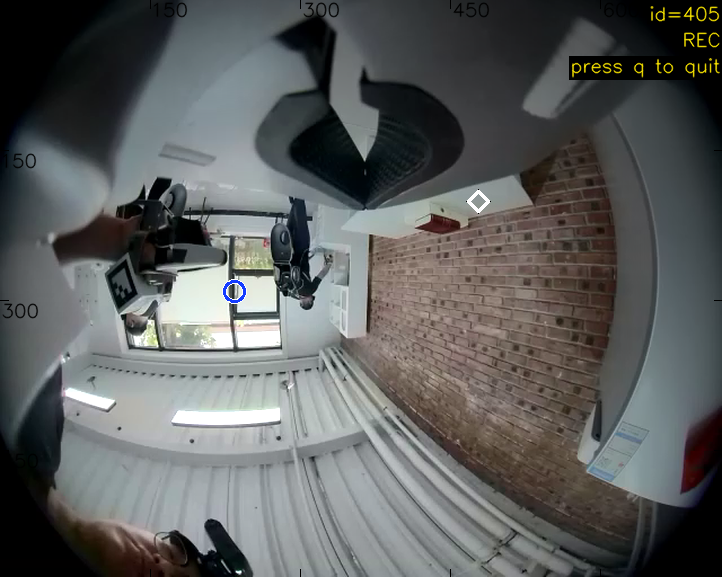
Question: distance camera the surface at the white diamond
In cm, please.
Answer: 72cm.

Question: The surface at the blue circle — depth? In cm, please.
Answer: 288cm.

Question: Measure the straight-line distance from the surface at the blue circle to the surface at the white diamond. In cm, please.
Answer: 386cm.

